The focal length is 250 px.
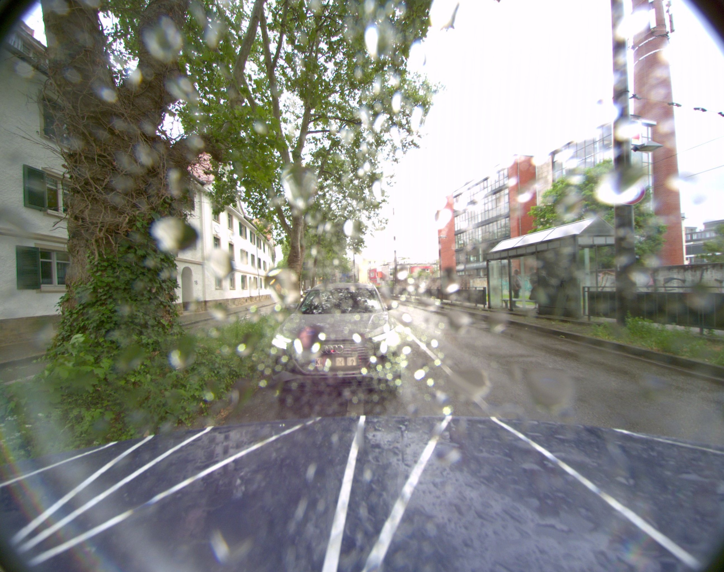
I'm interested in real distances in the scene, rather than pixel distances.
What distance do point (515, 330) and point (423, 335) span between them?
11.0 ft

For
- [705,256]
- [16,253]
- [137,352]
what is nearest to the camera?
[137,352]

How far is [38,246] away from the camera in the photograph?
9401mm

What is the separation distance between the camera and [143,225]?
3091 millimetres

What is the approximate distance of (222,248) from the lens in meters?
23.2

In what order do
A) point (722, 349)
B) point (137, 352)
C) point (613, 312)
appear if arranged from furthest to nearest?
point (613, 312)
point (722, 349)
point (137, 352)

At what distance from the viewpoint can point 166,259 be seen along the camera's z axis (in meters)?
3.63

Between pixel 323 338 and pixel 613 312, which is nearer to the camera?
pixel 323 338

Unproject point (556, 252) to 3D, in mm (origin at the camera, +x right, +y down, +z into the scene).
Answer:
(6300, -1188, 8277)

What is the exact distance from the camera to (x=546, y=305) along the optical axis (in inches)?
343

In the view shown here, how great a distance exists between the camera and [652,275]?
42.6 ft

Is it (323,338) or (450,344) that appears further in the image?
(450,344)

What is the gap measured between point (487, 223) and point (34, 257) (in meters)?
42.8

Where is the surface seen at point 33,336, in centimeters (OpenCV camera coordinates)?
(-1183, 173, 910)

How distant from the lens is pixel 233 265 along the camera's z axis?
25.7 m

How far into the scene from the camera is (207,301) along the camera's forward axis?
20224 mm

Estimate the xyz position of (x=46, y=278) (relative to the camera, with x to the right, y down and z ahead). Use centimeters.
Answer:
(-1269, -40, 1018)

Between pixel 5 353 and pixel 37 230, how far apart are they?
4.63 metres

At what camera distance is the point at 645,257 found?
74.9 ft

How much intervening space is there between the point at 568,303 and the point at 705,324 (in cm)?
286

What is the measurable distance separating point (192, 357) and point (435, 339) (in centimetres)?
616

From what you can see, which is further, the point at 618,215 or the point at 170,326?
the point at 618,215

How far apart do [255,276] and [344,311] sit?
30.7 metres
